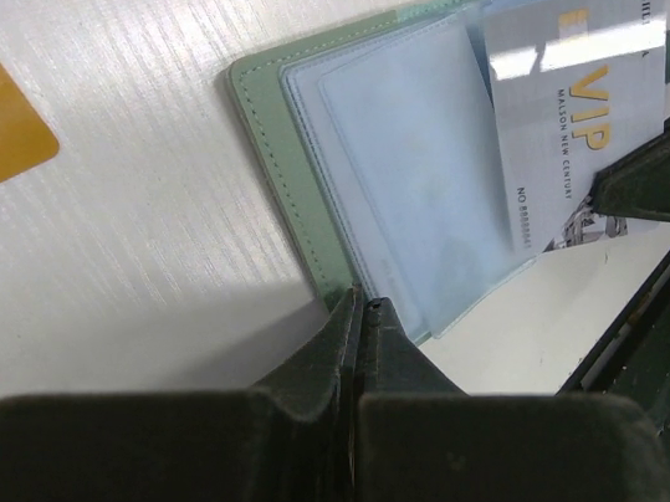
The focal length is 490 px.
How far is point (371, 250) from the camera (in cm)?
14.7
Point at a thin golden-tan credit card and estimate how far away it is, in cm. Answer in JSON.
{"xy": [24, 142], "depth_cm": 10.1}
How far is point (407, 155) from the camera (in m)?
0.15
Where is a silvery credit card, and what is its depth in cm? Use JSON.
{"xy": [577, 59], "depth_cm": 14.9}
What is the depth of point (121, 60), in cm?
11.0
